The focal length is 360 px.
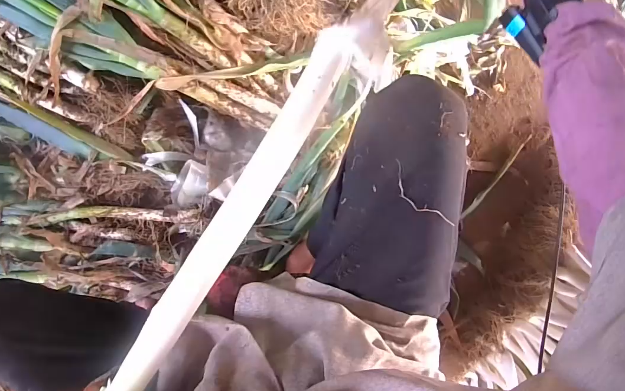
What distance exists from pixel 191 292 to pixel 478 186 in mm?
744

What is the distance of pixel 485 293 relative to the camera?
0.780 meters

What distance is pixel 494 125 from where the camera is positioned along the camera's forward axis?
2.683 feet

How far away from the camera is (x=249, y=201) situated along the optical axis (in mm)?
230

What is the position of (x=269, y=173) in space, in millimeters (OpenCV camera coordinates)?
(-27, -14, 231)

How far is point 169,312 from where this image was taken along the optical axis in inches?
8.58

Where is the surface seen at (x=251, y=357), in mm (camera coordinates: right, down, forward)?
(-58, 166, 342)

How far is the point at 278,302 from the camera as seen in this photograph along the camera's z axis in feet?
1.306

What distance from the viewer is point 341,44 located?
23.2 centimetres

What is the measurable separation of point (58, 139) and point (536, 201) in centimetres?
110.1

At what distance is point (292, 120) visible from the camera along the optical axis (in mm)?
229

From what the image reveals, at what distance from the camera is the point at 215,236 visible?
22.6cm

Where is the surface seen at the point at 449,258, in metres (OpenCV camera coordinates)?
(0.162, 0.076, 0.405)

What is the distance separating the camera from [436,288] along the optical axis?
404 millimetres

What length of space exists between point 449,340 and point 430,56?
63.7 cm
